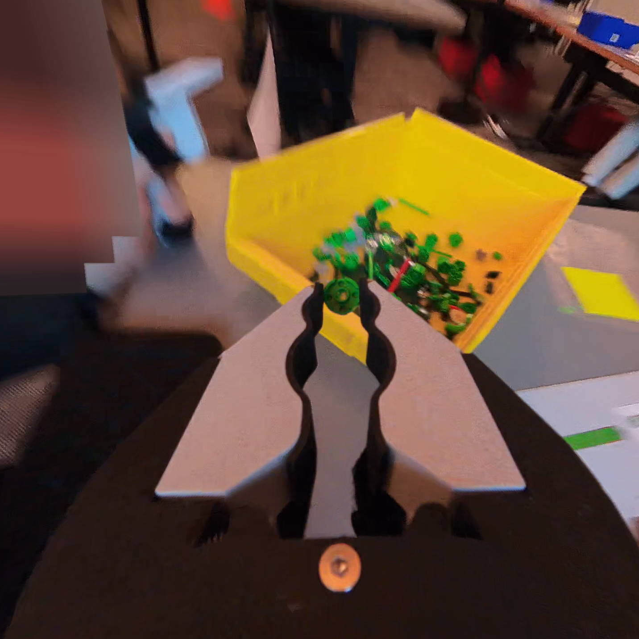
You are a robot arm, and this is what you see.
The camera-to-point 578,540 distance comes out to 5.4 centimetres.
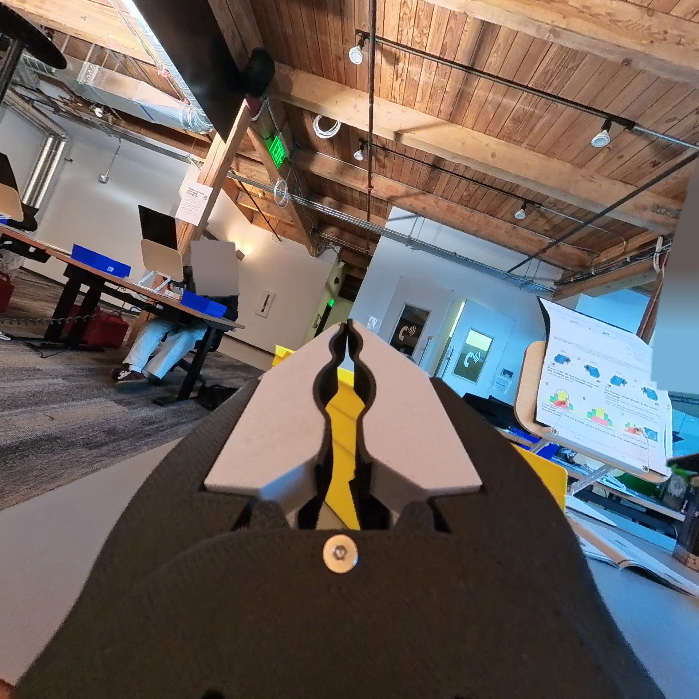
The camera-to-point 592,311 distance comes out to 422.1 centimetres.
